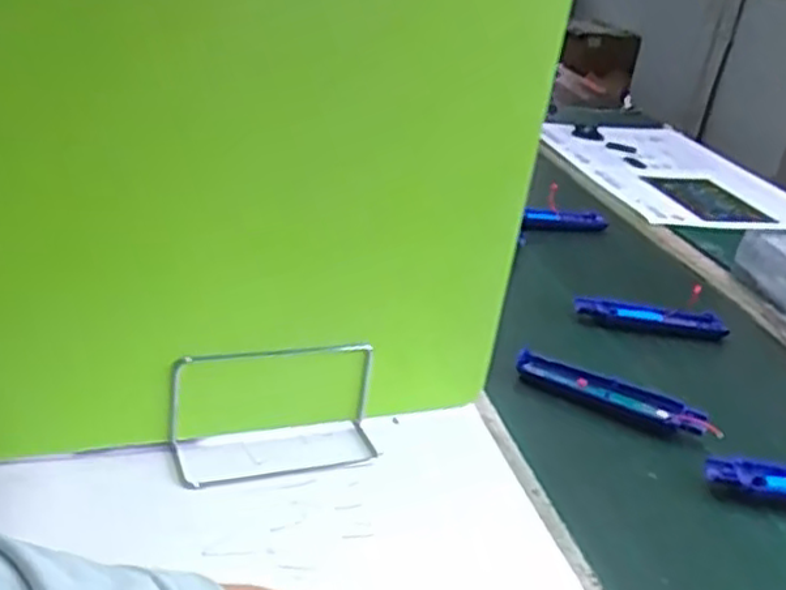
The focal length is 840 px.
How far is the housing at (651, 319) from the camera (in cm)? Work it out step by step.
Edge pixels: (574, 308), (729, 330)
Physical size ~ 17.6 cm
Size in the image = sqrt((729 - 574)**2 + (330 - 308)**2) = 157 px
Depth = focal length * physical size / size in the image = 840 * 17.6 / 157 = 94.2 cm
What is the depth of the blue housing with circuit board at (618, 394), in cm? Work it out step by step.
Edge pixels: (515, 364), (723, 435)
Physical size ~ 20.3 cm
Size in the image = sqrt((723 - 515)**2 + (435 - 364)**2) = 220 px
Depth = focal length * physical size / size in the image = 840 * 20.3 / 220 = 77.5 cm
